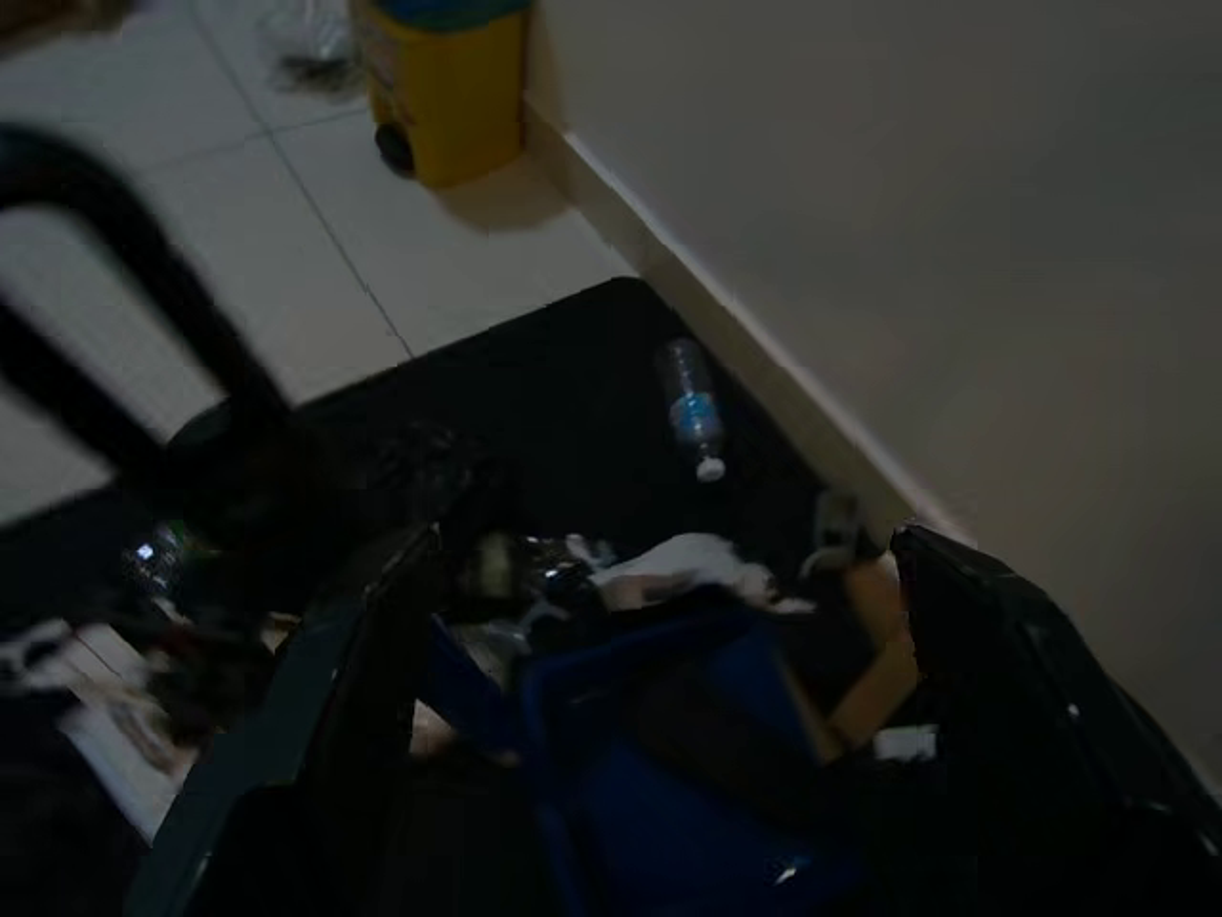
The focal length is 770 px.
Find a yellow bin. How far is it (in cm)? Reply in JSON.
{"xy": [447, 86], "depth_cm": 103.8}
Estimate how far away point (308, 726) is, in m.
0.07
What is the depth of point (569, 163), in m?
1.12
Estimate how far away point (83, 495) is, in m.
0.81
